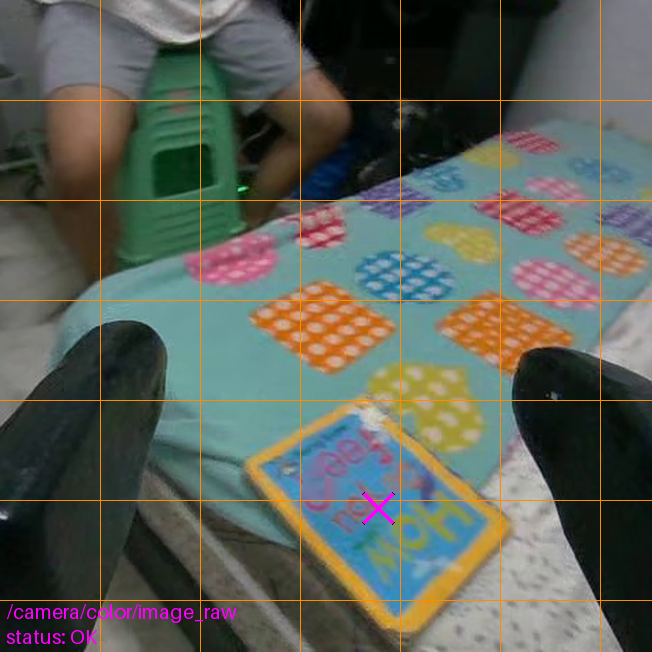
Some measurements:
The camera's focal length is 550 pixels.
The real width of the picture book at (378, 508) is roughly 0.184 metres.
